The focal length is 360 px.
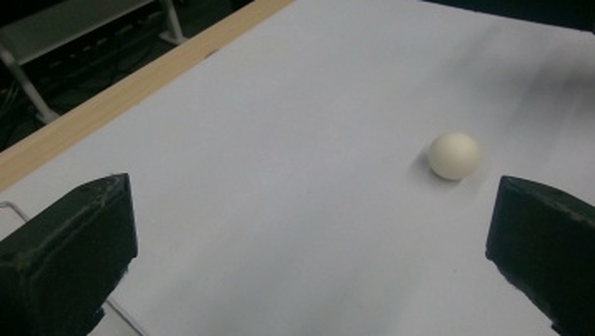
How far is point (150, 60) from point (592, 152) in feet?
6.005

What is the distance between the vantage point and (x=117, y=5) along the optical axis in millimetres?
1657

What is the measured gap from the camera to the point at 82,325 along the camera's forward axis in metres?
0.064

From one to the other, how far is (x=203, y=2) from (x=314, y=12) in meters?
1.987

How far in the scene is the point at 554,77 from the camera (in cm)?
40.9

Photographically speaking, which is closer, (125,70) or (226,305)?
(226,305)

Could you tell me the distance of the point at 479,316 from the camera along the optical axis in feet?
0.805

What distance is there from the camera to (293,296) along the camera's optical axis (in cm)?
26.0

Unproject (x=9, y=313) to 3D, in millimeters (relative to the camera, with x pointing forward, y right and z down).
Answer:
(52, -43, 22)

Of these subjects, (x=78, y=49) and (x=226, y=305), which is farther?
(x=78, y=49)

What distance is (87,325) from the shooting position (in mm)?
65

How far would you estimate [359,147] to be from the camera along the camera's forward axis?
1.170 ft

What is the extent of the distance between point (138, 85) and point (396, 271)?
41.3 centimetres

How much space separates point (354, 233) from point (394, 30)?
1.083 ft

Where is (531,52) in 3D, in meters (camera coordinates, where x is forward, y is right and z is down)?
(0.443, 0.280, -0.139)

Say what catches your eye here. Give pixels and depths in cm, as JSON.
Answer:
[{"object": "ball", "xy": [452, 153], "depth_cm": 29.7}]

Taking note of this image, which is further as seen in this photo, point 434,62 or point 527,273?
point 434,62

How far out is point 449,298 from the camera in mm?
254
